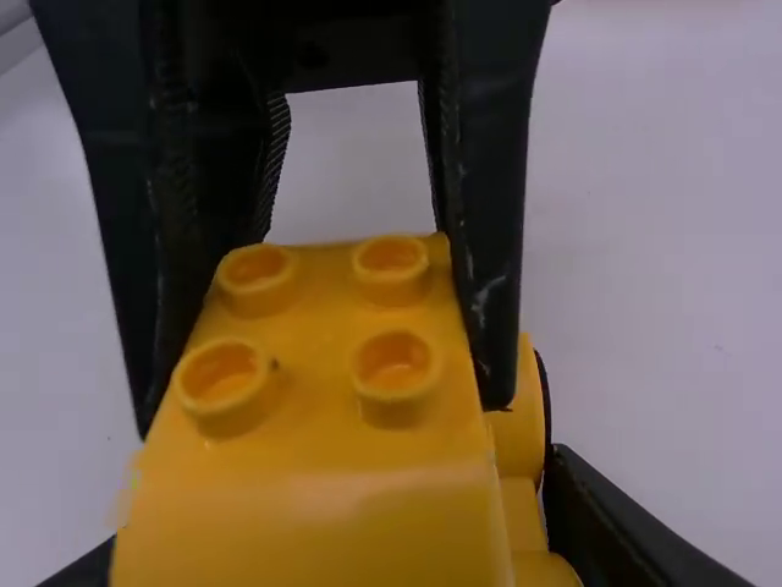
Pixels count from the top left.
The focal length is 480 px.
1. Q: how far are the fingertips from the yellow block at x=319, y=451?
5.4 cm.
